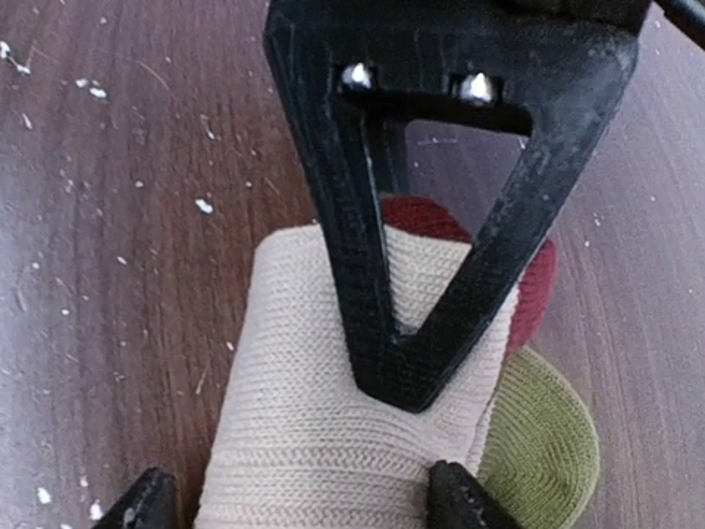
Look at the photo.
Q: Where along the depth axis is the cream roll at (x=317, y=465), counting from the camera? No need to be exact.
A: Looks like 8 cm.
